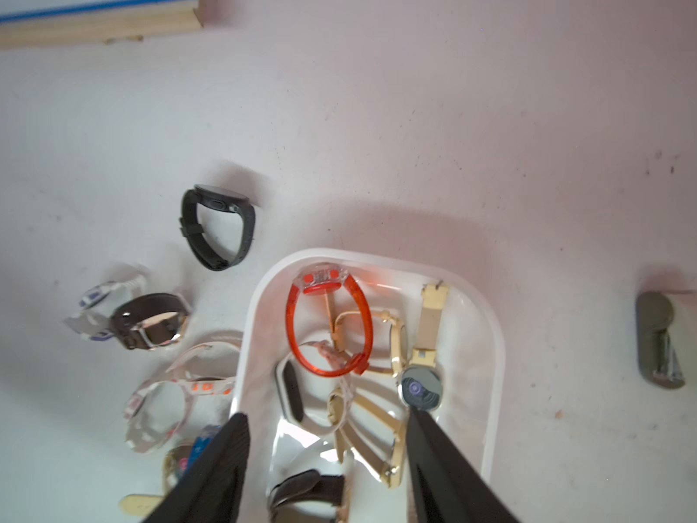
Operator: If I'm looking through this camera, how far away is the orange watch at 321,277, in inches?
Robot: Roughly 8.3 in
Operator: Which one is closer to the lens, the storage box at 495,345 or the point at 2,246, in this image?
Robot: The storage box at 495,345
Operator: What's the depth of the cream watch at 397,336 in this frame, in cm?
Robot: Roughly 22.2 cm
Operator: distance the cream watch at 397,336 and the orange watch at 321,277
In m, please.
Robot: Roughly 0.071 m
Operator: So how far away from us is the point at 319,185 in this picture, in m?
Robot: Roughly 0.261 m
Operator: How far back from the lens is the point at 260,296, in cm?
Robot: Roughly 20.4 cm
